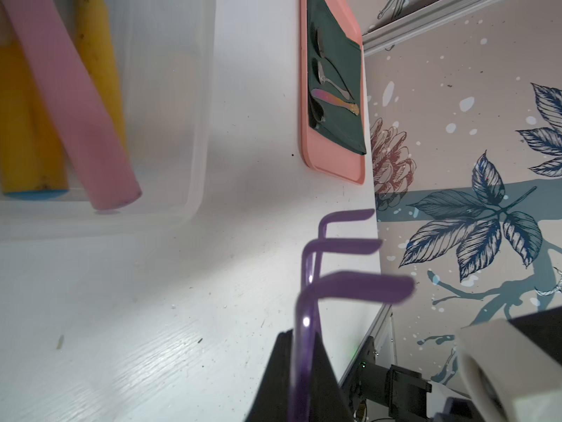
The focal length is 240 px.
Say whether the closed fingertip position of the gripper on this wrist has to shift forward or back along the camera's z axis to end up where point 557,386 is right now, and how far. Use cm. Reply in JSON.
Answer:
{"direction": "back", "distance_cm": 3.0}

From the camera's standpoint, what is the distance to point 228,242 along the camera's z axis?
0.852ft

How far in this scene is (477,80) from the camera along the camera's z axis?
548mm

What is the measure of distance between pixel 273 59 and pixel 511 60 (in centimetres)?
59.1

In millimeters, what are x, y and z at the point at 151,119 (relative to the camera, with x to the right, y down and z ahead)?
(-107, -71, 204)

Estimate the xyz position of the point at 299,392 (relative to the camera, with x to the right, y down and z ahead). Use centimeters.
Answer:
(0.6, 5.1, 7.2)

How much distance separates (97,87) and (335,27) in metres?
0.48

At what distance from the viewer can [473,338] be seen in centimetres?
8.8

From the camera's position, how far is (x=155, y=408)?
20.0 cm

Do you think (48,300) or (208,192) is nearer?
(48,300)

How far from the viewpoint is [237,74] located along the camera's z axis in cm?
27.9

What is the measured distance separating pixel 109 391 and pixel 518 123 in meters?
0.82

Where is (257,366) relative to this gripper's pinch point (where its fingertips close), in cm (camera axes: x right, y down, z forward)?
(-3.4, 12.4, 19.3)

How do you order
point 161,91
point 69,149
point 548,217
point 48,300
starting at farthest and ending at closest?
point 548,217, point 161,91, point 48,300, point 69,149

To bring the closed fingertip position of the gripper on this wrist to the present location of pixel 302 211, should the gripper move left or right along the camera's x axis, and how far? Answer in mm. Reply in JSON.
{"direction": "right", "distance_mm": 28}

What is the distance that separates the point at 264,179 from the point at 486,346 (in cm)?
25.9

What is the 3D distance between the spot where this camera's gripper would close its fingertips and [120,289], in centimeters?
15.3

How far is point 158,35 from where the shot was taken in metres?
0.21

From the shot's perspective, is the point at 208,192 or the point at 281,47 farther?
the point at 281,47

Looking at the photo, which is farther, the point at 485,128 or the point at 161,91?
the point at 485,128

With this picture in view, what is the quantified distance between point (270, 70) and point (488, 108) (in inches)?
22.58

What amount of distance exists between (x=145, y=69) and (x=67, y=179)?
0.11 meters

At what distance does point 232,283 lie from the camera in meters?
0.26

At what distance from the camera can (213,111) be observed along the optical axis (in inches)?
9.90

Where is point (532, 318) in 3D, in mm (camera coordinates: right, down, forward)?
(100, 40, 87)

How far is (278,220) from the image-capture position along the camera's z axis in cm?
32.7

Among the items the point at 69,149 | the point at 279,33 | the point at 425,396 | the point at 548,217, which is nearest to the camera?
the point at 69,149
